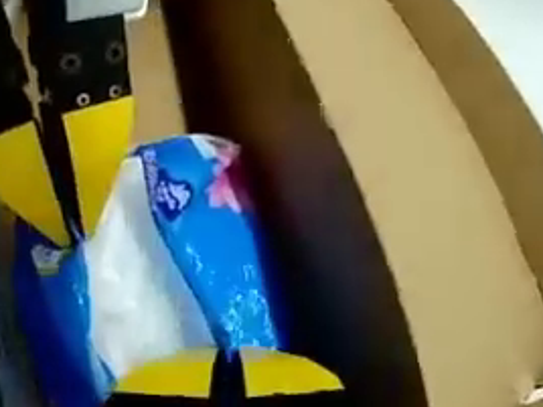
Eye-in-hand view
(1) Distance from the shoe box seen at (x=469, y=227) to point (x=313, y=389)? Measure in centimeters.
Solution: roughly 10.0 centimeters
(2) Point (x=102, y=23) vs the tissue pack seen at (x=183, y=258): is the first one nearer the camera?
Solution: yep
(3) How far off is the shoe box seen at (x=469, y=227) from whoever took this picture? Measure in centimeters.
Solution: roughly 15.5 centimeters
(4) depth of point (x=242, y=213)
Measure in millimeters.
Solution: roughly 152 millimeters
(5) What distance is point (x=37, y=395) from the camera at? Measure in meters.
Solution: roughly 0.126 meters
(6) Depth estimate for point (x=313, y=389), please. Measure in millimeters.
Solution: roughly 88 millimeters
